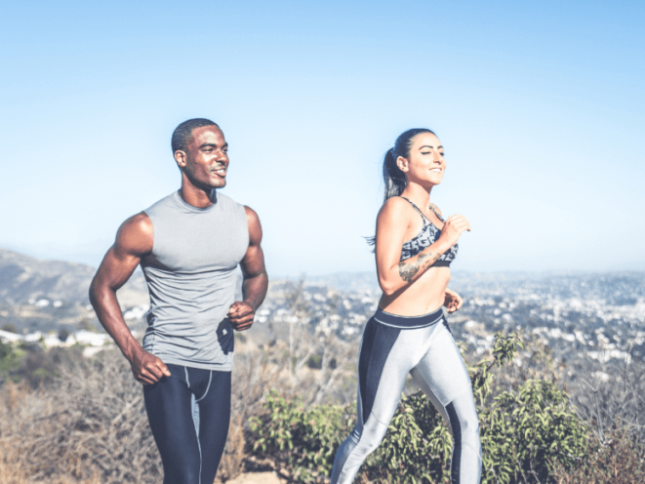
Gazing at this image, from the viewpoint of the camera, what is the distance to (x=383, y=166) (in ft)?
10.8

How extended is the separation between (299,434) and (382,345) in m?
2.61

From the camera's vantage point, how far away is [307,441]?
507cm

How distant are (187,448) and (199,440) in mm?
163

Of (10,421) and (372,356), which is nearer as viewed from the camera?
(372,356)

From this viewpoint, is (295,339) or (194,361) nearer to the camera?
(194,361)

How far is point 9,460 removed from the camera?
5891mm

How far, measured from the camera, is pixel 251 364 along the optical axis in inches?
275

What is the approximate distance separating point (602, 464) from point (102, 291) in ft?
10.3

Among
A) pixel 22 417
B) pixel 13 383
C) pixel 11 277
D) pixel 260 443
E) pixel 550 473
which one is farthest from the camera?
pixel 11 277

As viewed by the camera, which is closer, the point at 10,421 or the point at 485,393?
the point at 485,393

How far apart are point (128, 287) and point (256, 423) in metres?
41.6

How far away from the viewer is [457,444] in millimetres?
2960

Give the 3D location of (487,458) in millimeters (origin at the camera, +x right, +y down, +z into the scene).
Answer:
(1089, 1428, 3833)

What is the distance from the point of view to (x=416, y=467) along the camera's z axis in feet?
13.7

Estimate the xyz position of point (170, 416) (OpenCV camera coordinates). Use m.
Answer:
(-0.70, 0.81, 2.74)

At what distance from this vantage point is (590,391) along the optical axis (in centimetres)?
597

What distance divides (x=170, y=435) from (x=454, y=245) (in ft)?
5.31

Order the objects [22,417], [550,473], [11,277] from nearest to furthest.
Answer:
1. [550,473]
2. [22,417]
3. [11,277]

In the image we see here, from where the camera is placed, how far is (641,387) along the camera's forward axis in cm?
632

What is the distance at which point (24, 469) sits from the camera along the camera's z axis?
230 inches

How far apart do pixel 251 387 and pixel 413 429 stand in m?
2.90

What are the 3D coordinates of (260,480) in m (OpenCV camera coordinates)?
(-0.60, 2.31, 5.67)
